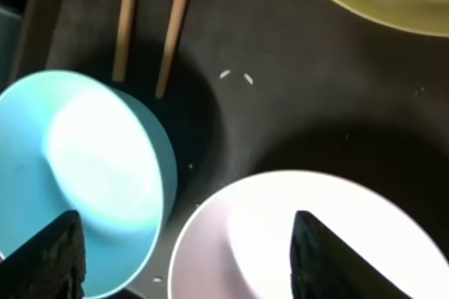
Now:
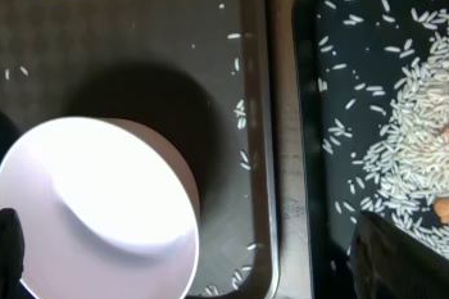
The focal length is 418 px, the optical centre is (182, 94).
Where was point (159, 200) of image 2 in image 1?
hidden
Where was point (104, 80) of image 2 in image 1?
[349, 133]
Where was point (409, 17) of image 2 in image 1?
out of view
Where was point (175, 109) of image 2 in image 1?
[428, 204]
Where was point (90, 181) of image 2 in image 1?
[273, 234]
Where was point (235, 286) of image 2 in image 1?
out of view
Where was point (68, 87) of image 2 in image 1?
[297, 121]
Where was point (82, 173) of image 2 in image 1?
[268, 221]
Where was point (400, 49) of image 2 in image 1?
out of view
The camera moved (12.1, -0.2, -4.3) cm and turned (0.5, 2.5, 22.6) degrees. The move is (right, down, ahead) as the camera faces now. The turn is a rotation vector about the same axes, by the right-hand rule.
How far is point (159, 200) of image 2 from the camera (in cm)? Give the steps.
In image 1: hidden, so can't triangulate
Depth by eye ≈ 24.9 cm
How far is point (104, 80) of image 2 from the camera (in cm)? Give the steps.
In image 1: (349, 133)
Lens distortion: small
Without the rotation = (349, 133) rotated by (-0.5, -2.5, -22.6) degrees = (331, 73)
Shift in x = 331 − 104 = 227 px
Pixels from centre = 331 − 182 = 149 px
Depth = (focal length × move right − pixels from centre × move ahead) ÷ shift = (418 × 12.1 − 149 × (-4.3)) ÷ 227 = (5057.8 − (-640.7)) ÷ 227 = 5698.5 ÷ 227 = 25.1 cm
